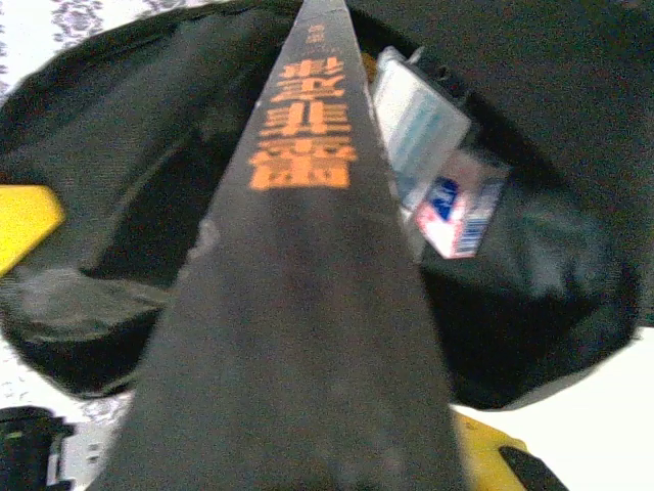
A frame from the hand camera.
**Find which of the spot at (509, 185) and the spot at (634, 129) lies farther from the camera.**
The spot at (509, 185).

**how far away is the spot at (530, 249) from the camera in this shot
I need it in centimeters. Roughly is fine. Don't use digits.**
Twenty-seven centimetres.

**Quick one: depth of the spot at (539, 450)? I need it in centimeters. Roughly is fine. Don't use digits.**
Twenty-eight centimetres.

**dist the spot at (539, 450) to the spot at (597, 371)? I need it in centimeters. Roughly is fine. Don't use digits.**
Eight centimetres.

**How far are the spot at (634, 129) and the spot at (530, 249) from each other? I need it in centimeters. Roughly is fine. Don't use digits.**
Nine centimetres.

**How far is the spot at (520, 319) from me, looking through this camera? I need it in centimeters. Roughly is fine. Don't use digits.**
Twenty-eight centimetres.

